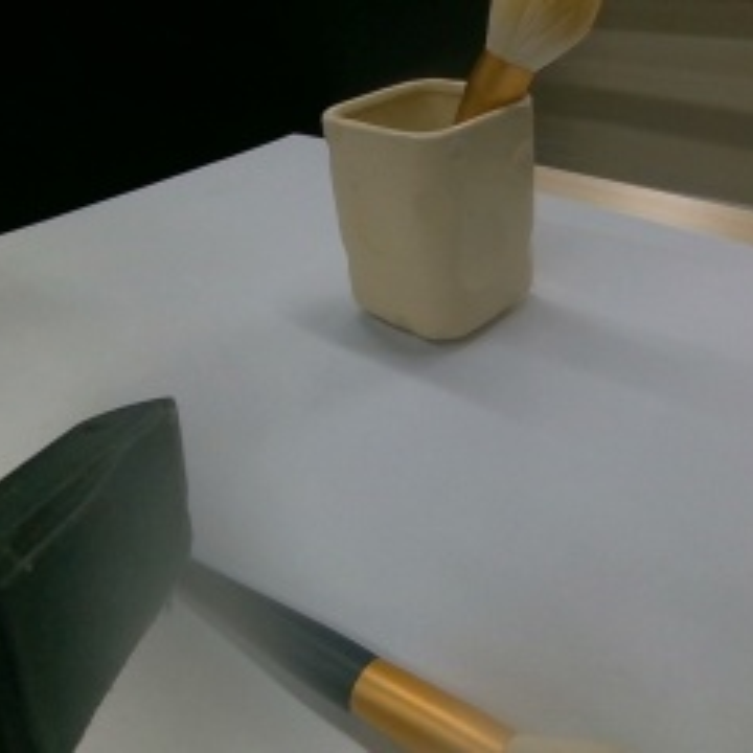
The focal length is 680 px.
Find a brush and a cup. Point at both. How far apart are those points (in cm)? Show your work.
Brush: at (497, 76), depth ≈ 30.3 cm
Cup: at (428, 177), depth ≈ 29.0 cm
Difference across the image ≈ 5.7 cm
Depth difference = 30.3 − 29.0 = 1.3 cm
Distance = √(difference across the image² + depth difference²) = √(5.7² + 1.3²) = 5.8 cm
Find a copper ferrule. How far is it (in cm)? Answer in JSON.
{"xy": [412, 710], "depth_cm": 17.7}
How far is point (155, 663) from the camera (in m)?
0.211
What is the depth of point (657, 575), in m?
0.225
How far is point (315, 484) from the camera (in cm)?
27.1
